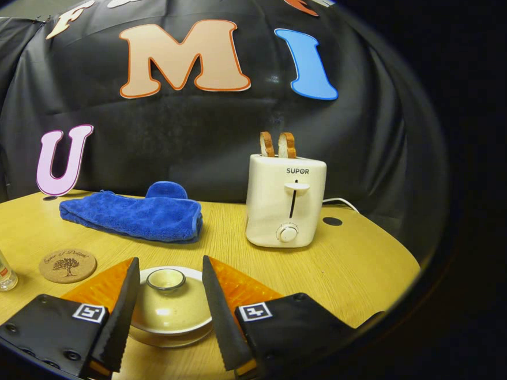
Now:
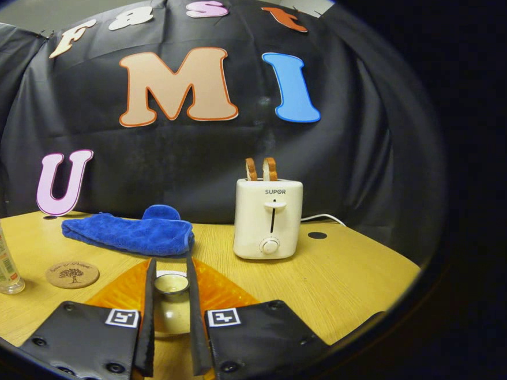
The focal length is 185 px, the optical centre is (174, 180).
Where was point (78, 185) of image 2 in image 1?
[78, 162]
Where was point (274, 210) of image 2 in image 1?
[295, 192]
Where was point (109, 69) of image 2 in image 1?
[108, 43]
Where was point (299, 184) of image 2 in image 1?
[322, 164]
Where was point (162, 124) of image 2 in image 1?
[167, 95]
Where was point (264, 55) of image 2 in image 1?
[276, 30]
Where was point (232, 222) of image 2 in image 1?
[243, 202]
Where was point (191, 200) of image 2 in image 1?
[198, 176]
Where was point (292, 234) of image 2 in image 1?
[312, 220]
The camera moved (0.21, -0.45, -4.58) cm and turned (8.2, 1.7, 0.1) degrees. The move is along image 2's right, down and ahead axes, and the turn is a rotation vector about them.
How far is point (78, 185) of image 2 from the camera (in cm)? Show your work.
Match in image 1: (78, 162)
Lens distortion: too large to triangulate
Estimated depth ≈ 62.2 cm
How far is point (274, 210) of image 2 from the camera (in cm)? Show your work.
Match in image 1: (295, 192)
Lens distortion: too large to triangulate
Estimated depth ≈ 28.2 cm
